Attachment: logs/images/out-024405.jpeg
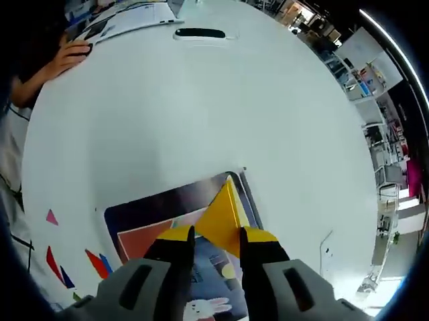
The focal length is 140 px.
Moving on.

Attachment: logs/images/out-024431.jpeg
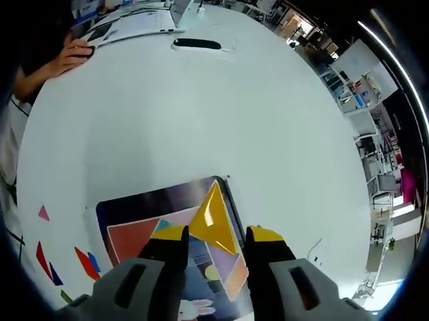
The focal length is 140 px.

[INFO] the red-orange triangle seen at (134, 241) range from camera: 10.6 centimeters
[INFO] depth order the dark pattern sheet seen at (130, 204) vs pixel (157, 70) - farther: Pixel (157, 70)
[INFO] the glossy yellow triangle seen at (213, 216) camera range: 13.9 centimeters
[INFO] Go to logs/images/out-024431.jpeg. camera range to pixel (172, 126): 17.6 centimeters
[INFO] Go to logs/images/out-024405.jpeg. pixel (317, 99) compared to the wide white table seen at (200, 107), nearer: The wide white table seen at (200, 107)
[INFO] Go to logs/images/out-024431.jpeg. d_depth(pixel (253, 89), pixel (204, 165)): 7.9 centimeters
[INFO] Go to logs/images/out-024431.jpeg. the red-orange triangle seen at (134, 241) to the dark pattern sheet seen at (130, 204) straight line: 3.8 centimeters
